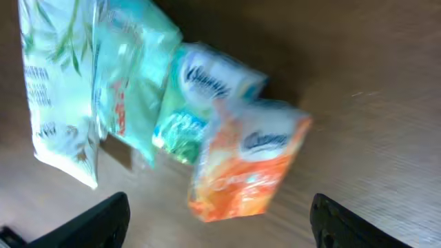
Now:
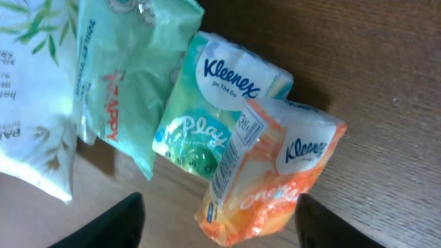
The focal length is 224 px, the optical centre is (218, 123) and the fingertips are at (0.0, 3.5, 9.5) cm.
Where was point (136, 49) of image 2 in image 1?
[134, 61]
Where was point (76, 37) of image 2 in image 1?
[94, 51]
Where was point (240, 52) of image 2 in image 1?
[214, 59]
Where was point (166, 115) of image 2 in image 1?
[161, 114]
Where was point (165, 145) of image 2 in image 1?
[161, 139]
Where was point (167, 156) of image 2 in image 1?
[163, 148]
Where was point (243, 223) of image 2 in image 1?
[220, 203]
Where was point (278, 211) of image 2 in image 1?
[254, 194]
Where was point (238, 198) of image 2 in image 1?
[210, 181]
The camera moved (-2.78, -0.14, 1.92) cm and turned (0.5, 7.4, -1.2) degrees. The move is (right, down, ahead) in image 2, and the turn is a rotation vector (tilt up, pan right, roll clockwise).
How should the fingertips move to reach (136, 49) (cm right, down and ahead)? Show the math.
Same point in image 1: (134, 61)
Lens distortion: small
Corrected for the turn = (134, 61) rotated by (-0.5, -7.4, 1.2) degrees = (101, 57)
Parallax in x = 101 − 136 = -35 px
Pixels from centre = 101 − 218 = -117 px
Depth = (focal length × move right − pixels from centre × move ahead) / parallax = (224 × (-2.78) − (-117) × 1.92) / (-35) = (-622.72 − (-224.64)) / (-35) = -398.08 / (-35) = 11.4 cm
Right of the camera = (x − centre x) × depth / focal length = (136 − 218) × 11.4 / 224 = -4.2 cm
Down from the camera = (y − centre y) × depth / focal length = (49 − 123) × 11.4 / 224 = -3.8 cm
Offset = (right, down, depth) − fingertips = (-4.2, -3.8, 11.4) − (0.0, 3.5, 9.5) = (-4.2, -7.3, 1.9) cm
Would closing now pinch that exact spot? no
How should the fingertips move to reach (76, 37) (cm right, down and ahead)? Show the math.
Same point in image 1: (94, 51)
Lens distortion: small
Corrected for the turn = (94, 51) rotated by (-0.5, -7.4, 1.2) degrees = (55, 44)
Parallax in x = 55 − 76 = -21 px
Pixels from centre = 55 − 218 = -163 px
Depth = (focal length × move right − pixels from centre × move ahead) / parallax = (224 × (-2.78) − (-163) × 1.92) / (-21) = (-622.72 − (-312.96)) / (-21) = -309.76 / (-21) = 14.8 cm
Right of the camera = (x − centre x) × depth / focal length = (76 − 218) × 14.8 / 224 = -9.4 cm
Down from the camera = (y − centre y) × depth / focal length = (37 − 123) × 14.8 / 224 = -5.7 cm
Offset = (right, down, depth) − fingertips = (-9.4, -5.7, 14.8) − (0.0, 3.5, 9.5) = (-9.4, -9.2, 5.3) cm
Would closing now pinch that exact spot? no
